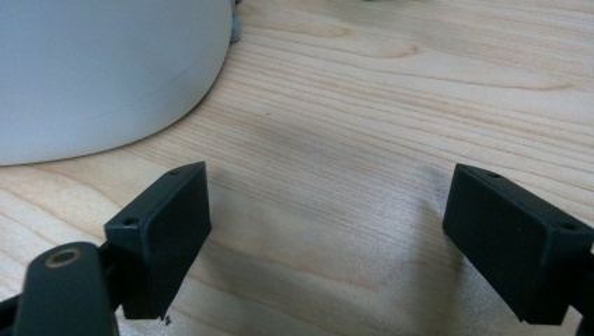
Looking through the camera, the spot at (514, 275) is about 7 cm away.
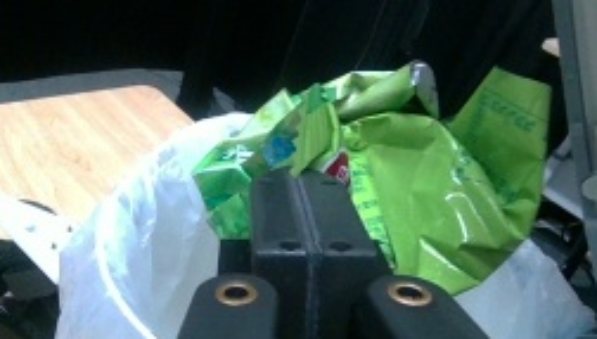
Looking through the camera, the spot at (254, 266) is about 8 cm away.
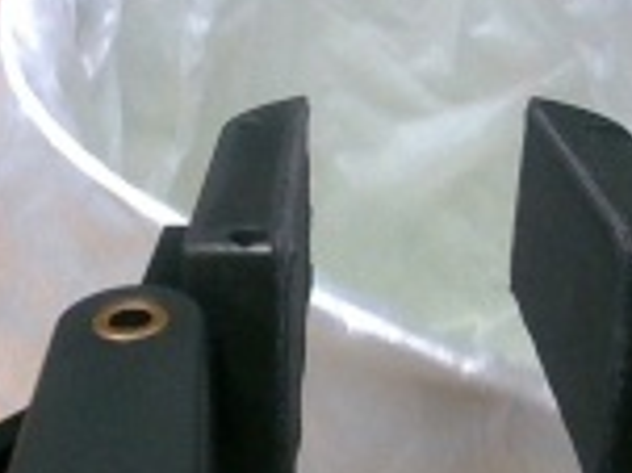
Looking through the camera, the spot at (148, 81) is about 24 cm away.
